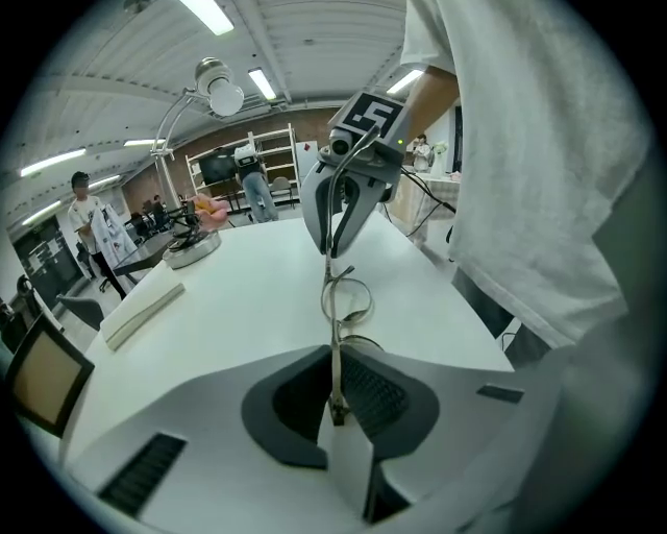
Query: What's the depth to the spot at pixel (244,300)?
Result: The spot at pixel (244,300) sits about 17.6 cm away.
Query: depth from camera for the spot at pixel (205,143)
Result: It's about 289.0 cm away.
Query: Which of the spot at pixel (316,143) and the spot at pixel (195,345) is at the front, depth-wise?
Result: The spot at pixel (195,345) is closest.
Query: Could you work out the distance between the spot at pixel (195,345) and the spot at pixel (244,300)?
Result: They're about 7.6 cm apart.
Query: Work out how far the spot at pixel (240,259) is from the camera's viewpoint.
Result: That's 26.3 cm.
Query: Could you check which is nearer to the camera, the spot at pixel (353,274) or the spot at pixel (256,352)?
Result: The spot at pixel (256,352) is closer to the camera.
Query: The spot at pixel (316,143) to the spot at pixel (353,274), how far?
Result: Roughly 423.5 cm in a straight line.
